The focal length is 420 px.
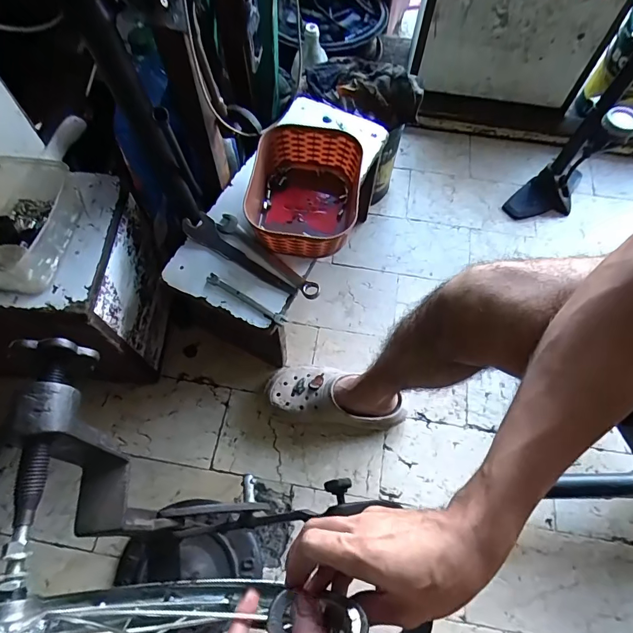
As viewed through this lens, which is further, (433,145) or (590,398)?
(433,145)

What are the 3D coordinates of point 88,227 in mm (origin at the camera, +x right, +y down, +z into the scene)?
(-316, -123, 577)

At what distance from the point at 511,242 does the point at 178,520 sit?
870 mm

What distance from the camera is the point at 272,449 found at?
747 millimetres

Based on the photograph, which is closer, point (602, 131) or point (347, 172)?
point (347, 172)

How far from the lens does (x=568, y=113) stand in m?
1.08

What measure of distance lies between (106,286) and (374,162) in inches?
19.67

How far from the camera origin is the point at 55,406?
295 millimetres

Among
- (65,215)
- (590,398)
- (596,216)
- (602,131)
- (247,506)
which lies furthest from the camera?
(596,216)

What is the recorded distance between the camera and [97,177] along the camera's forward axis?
617 millimetres

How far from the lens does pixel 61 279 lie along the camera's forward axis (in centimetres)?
54.1

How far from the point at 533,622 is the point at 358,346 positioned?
521mm

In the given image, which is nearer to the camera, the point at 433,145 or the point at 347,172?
the point at 347,172

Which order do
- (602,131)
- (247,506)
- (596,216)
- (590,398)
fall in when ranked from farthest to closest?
(596,216) → (602,131) → (247,506) → (590,398)

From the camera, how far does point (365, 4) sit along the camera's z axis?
1098mm

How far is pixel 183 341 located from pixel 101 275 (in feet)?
0.94

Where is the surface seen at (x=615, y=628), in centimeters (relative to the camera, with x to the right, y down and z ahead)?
(46.6, 48.6, 65.0)

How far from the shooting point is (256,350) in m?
0.84

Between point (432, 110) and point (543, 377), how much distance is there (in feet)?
3.20

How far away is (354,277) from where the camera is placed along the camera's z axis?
90.1 cm

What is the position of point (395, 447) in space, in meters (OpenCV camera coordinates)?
(0.144, 0.237, 0.758)

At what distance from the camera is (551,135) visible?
41.37 inches

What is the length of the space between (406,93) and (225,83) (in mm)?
392
